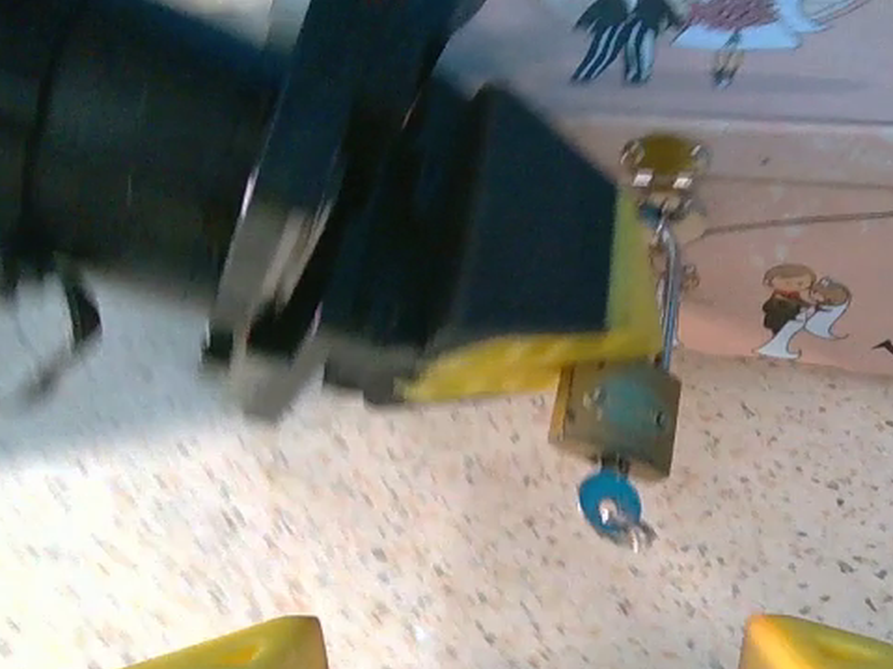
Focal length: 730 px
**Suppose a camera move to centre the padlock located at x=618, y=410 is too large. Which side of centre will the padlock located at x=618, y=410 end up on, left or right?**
Left.

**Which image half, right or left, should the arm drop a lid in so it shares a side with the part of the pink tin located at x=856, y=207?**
Right.

